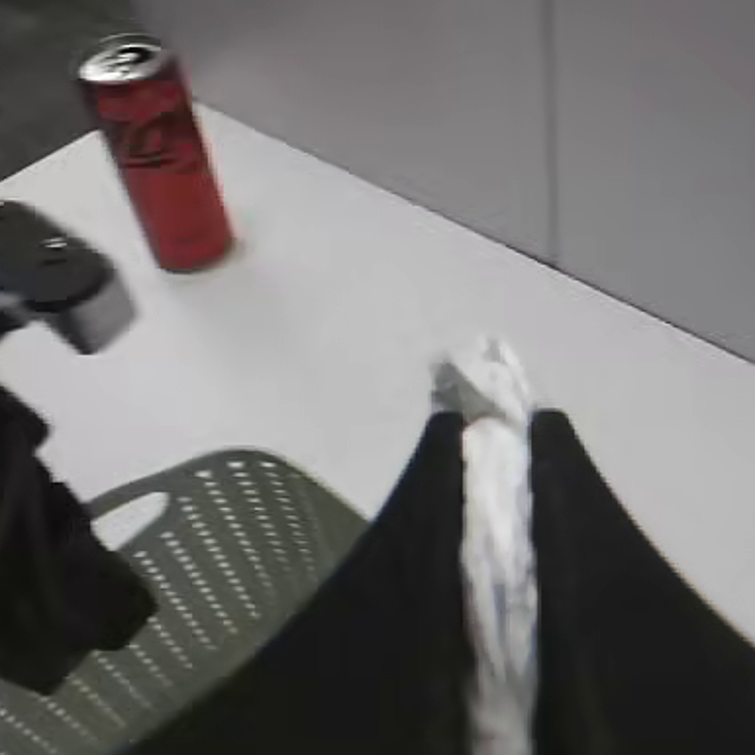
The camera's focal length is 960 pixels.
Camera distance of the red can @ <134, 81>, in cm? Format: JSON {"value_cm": 52.8}
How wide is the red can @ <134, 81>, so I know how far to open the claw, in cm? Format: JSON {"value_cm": 5.0}
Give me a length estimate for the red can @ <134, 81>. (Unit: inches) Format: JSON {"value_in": 5.8}
